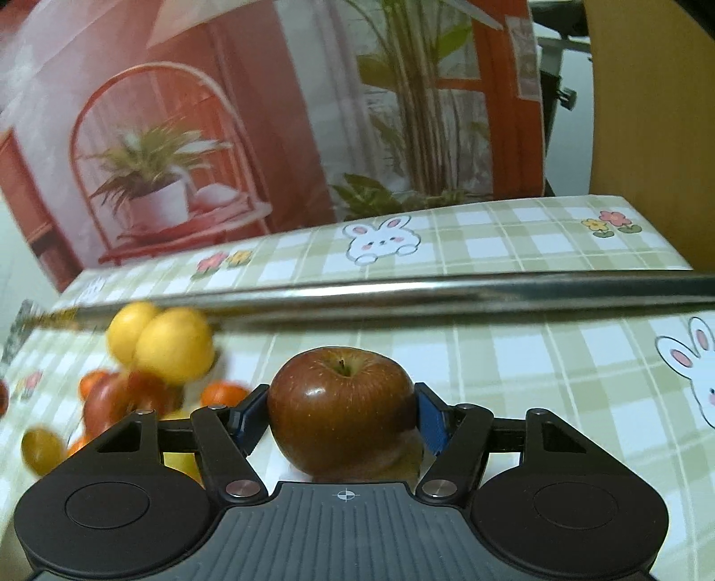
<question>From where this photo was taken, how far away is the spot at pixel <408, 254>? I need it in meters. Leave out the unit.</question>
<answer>0.290</answer>
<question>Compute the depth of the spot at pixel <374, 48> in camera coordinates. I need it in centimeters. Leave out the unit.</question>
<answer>37.6</answer>
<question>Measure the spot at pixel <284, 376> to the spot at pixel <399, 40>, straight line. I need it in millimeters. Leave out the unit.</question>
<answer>496</answer>
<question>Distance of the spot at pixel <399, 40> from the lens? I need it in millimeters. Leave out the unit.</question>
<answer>363</answer>
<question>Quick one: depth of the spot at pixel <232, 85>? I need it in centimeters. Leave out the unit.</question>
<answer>41.8</answer>
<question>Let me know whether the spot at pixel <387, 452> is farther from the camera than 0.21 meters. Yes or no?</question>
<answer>no</answer>
